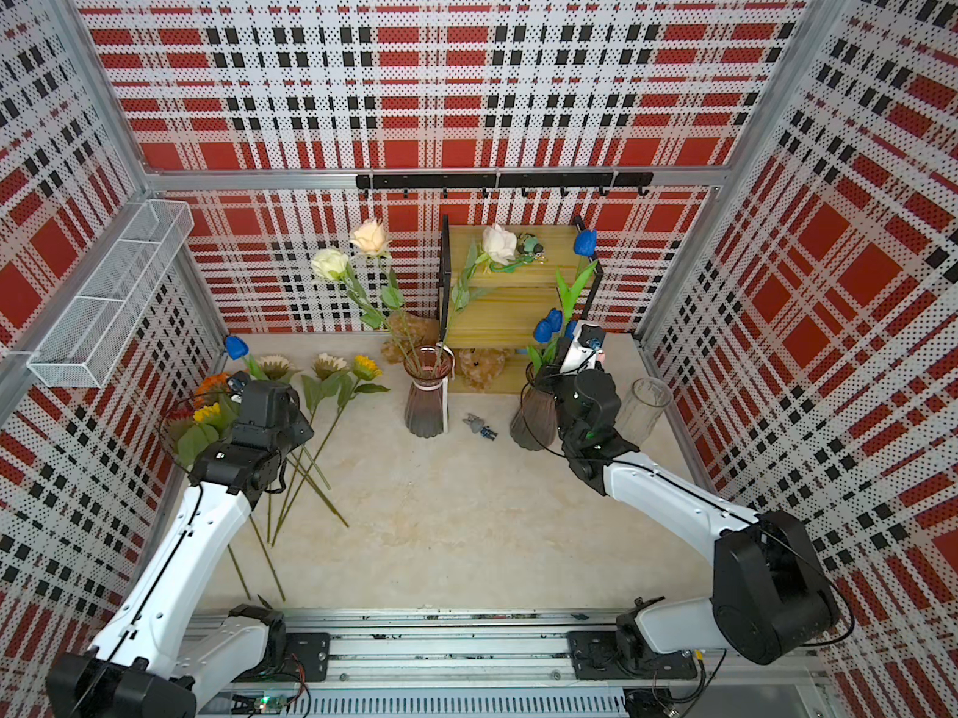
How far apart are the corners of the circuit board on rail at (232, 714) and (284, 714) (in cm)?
9.1
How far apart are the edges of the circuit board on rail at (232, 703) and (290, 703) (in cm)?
11.3
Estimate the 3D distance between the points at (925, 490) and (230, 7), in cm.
122.7
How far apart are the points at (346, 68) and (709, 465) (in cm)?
111.8
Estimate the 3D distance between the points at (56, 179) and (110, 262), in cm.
13.8
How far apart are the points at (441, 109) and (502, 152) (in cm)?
15.1
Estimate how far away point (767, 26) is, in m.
0.744
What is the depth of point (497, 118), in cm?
84.7
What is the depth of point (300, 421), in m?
0.703
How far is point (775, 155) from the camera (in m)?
0.830
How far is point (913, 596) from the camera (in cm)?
60.6
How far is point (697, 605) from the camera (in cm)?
52.9
